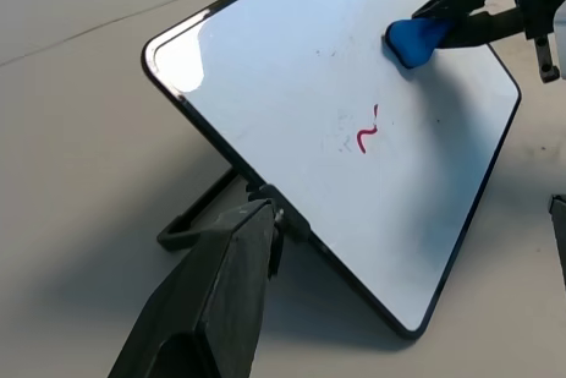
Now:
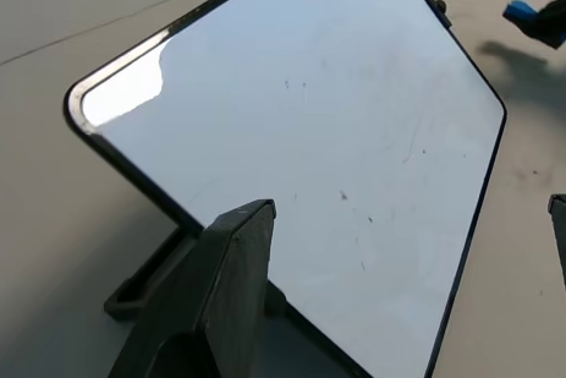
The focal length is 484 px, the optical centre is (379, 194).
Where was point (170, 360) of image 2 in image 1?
on the gripper
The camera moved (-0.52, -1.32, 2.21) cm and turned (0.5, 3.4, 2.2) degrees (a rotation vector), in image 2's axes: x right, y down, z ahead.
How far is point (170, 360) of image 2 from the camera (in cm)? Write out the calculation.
Match in image 1: it moves with the camera, so can't triangulate
Depth by eye ≈ 6.3 cm
